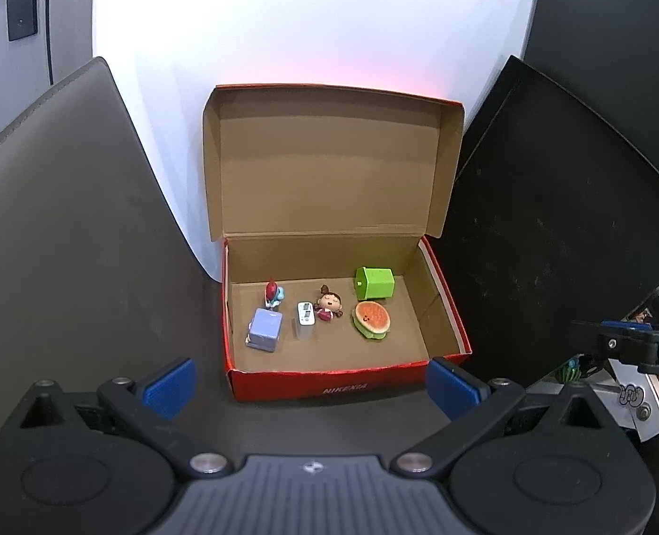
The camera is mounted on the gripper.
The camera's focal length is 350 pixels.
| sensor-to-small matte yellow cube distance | Small matte yellow cube not visible. |
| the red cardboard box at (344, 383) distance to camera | 415 millimeters. |
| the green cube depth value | 514 millimeters. |
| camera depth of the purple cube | 439 millimeters. |
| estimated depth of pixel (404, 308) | 545 millimeters. |
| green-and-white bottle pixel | Green-and-white bottle not found. |
